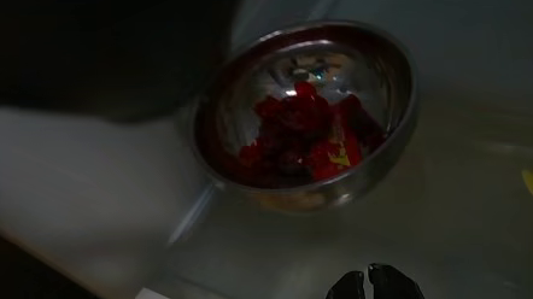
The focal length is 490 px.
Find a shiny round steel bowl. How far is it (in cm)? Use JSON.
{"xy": [343, 58], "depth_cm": 39.1}
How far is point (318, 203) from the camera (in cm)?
34.4
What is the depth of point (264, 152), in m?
0.39
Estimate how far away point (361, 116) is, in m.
0.39
